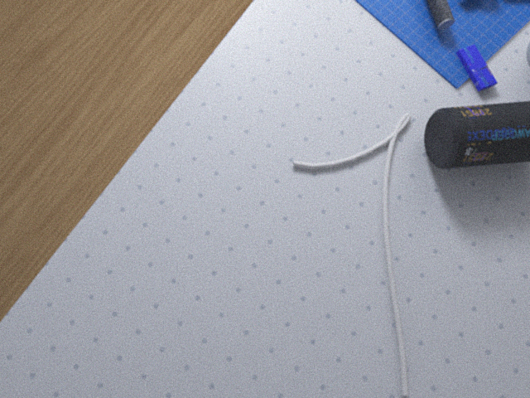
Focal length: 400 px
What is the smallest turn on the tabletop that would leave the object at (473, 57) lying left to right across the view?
68°
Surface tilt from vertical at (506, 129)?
77°
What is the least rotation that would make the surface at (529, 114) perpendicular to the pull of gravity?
12°
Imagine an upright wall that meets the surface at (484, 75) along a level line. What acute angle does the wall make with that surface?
90°
